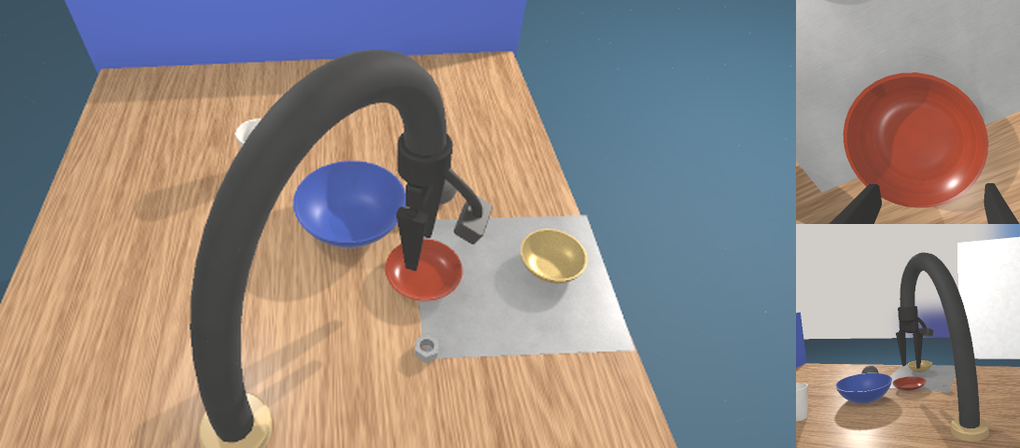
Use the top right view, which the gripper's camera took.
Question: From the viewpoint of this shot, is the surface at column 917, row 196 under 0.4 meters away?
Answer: Yes

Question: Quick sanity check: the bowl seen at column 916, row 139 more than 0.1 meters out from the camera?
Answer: Yes

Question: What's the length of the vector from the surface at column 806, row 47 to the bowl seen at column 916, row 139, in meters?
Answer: 0.111

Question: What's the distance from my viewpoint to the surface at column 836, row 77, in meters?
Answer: 0.196

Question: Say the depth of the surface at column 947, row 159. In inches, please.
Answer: 7.3

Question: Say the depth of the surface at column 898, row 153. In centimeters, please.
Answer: 19.4

